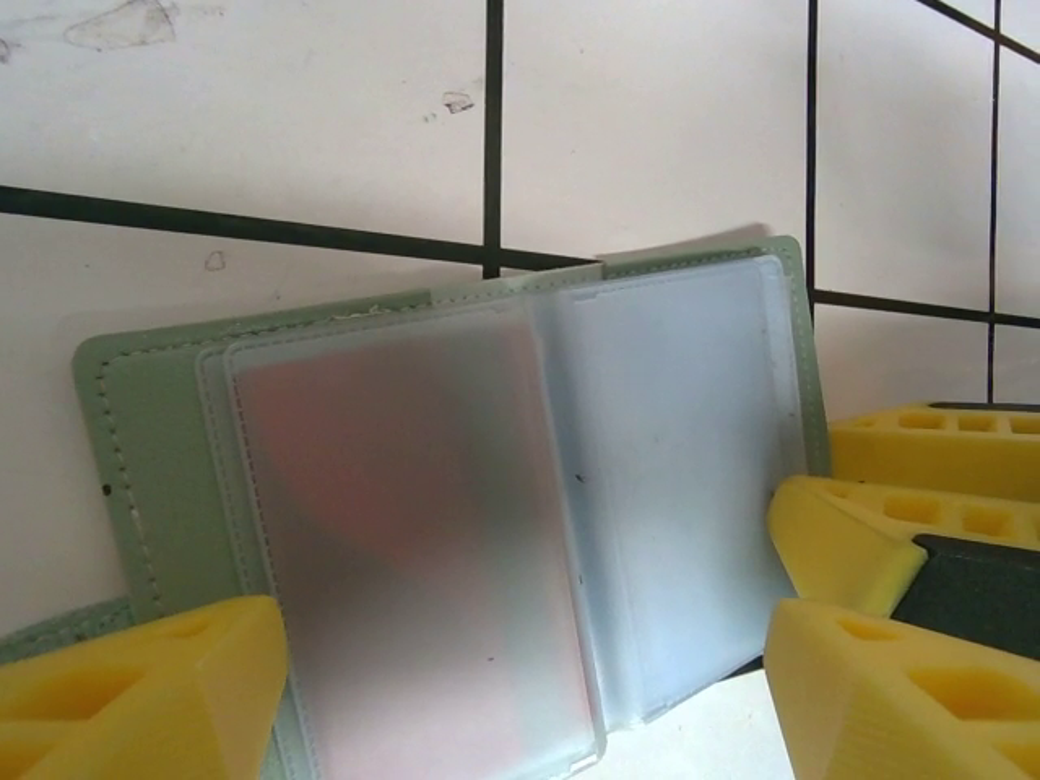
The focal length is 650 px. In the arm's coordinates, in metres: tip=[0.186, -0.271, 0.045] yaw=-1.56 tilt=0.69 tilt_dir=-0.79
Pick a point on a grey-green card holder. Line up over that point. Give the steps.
Grey-green card holder: pixel (488, 502)
Spot straight below the gripper: (443, 577)
Offset right in the picture ~ 0.009 m
Offset up in the picture ~ 0.014 m
Picture right, in the arm's axes = (cos(yaw), sin(yaw)) = (cos(-1.56), sin(-1.56)) = (0.011, -1.000)
Picture up, in the arm's axes = (-sin(yaw), cos(yaw)) = (1.000, 0.011)
Move = offset right * picture right + offset up * picture up = 0.009 * (0.011, -1.000) + 0.014 * (1.000, 0.011) = (0.014, -0.009) m
Goal = tip + move = (0.186, -0.271) + (0.014, -0.009) = (0.200, -0.280) m
Length of the move = sqrt(0.014**2 + (-0.009)**2) = 0.017 m
Lined up before the move (within 0.02 m)? 0.017 < 0.02, so yes
